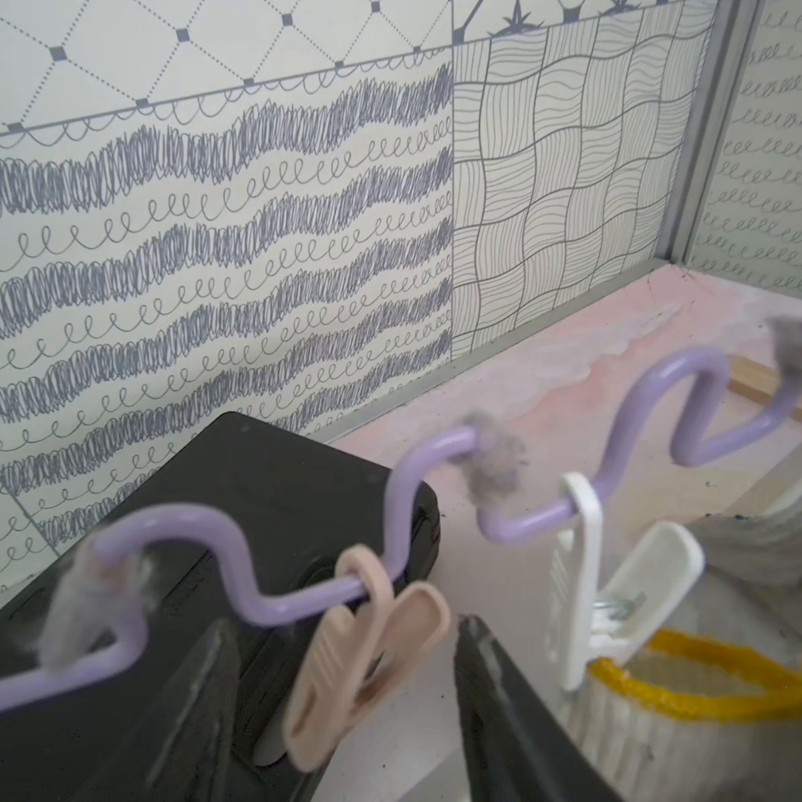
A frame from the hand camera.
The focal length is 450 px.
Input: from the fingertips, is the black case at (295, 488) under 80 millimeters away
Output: nope
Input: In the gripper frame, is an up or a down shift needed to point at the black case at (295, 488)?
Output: down
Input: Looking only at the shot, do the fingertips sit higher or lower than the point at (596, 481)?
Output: lower
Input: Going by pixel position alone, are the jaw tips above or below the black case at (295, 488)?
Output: below
